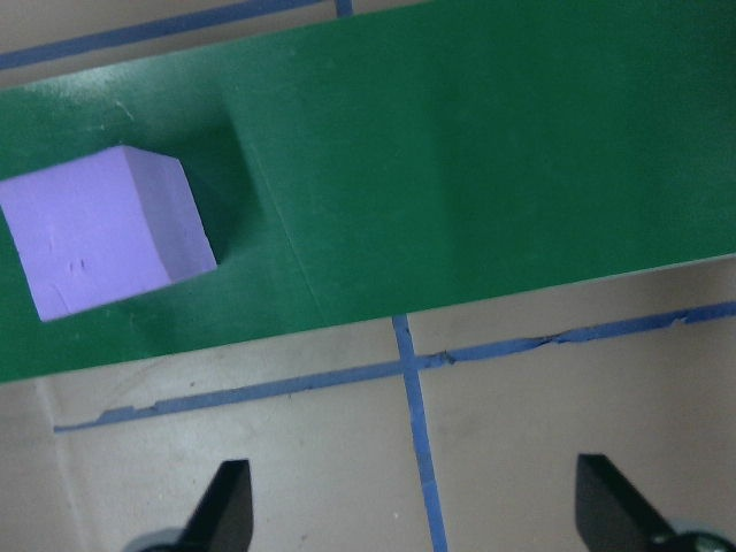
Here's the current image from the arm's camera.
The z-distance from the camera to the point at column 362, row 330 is 14.1 inches.
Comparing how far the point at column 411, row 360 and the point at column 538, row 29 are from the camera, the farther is the point at column 411, row 360.
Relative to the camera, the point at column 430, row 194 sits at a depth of 10.6 inches.
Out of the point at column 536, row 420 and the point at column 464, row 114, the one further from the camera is the point at column 536, row 420.
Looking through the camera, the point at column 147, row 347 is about 11.2 inches away.
